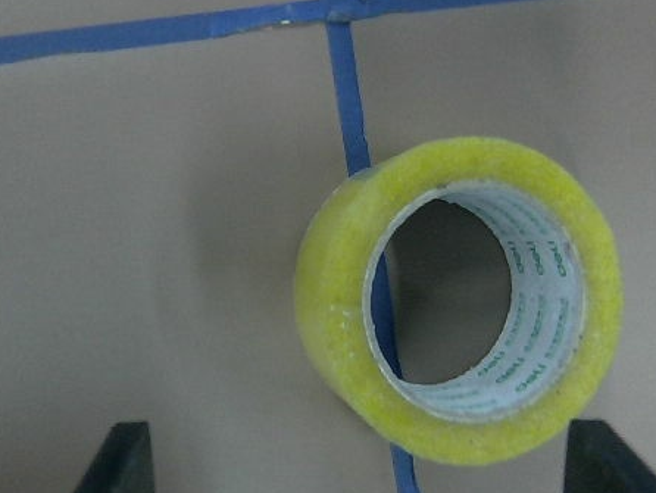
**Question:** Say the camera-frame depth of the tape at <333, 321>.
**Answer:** Approximately 21.5 centimetres

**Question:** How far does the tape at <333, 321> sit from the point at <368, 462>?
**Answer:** Approximately 8.8 centimetres

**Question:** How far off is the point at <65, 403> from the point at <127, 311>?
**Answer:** Approximately 4.1 centimetres

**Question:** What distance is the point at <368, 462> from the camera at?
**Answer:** Approximately 27.5 centimetres

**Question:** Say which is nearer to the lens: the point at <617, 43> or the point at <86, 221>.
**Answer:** The point at <86, 221>

